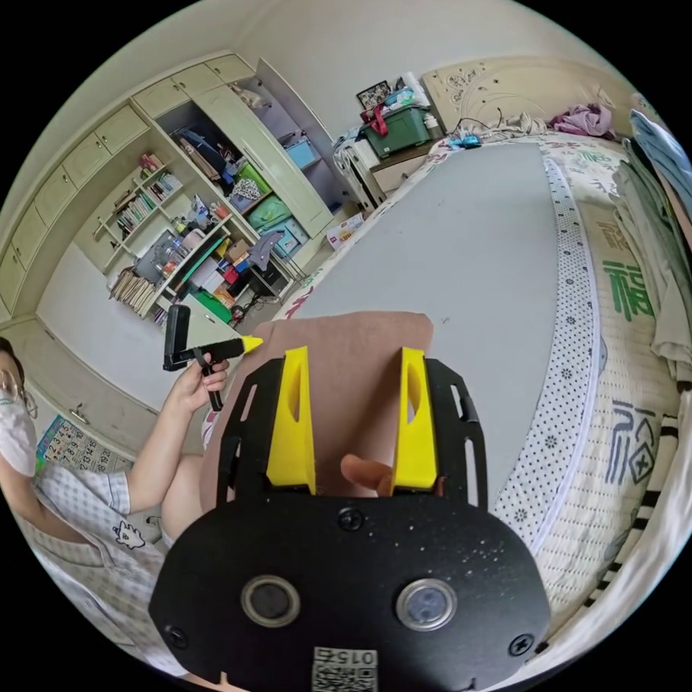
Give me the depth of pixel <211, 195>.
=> Approximately 1658 millimeters.
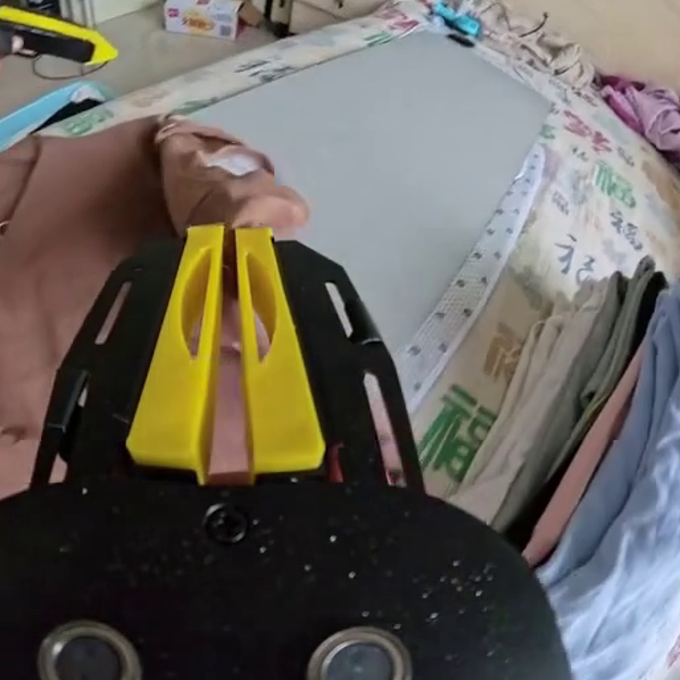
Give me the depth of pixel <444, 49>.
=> Approximately 972 millimeters.
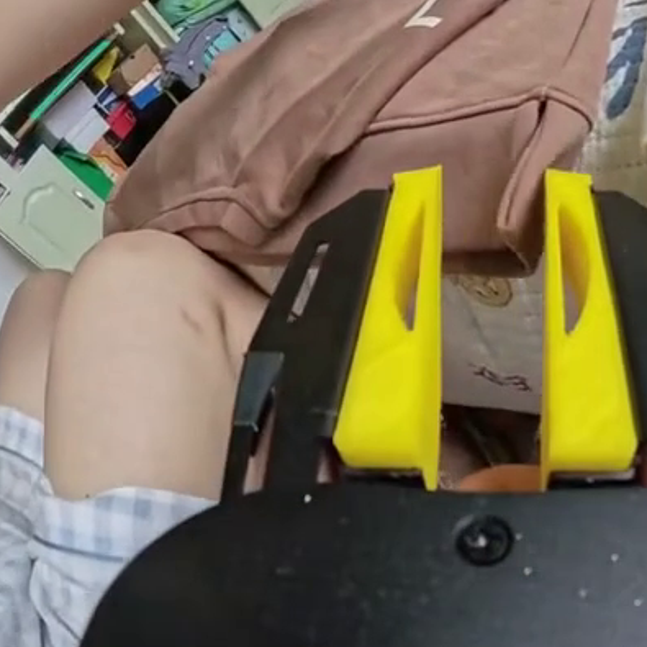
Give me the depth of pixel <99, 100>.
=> Approximately 2463 millimeters.
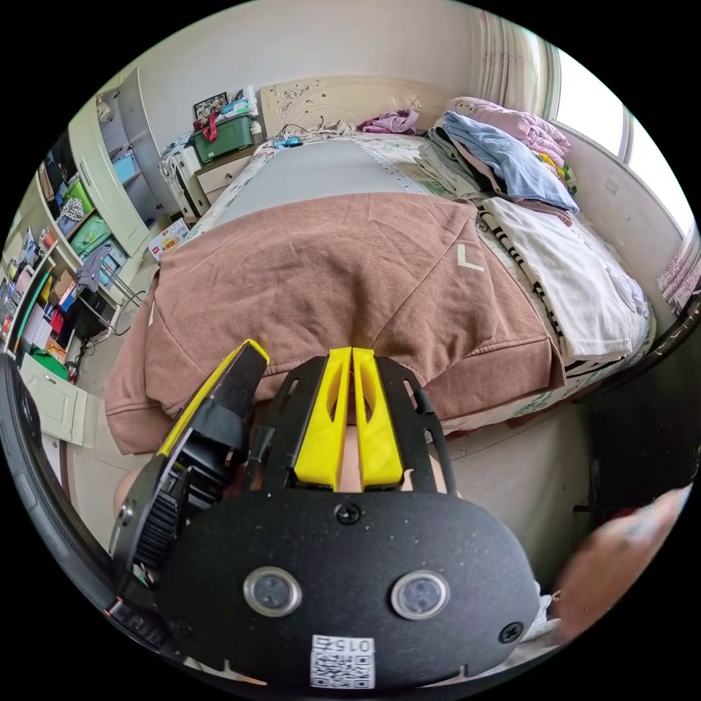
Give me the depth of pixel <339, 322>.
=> Approximately 209 millimeters.
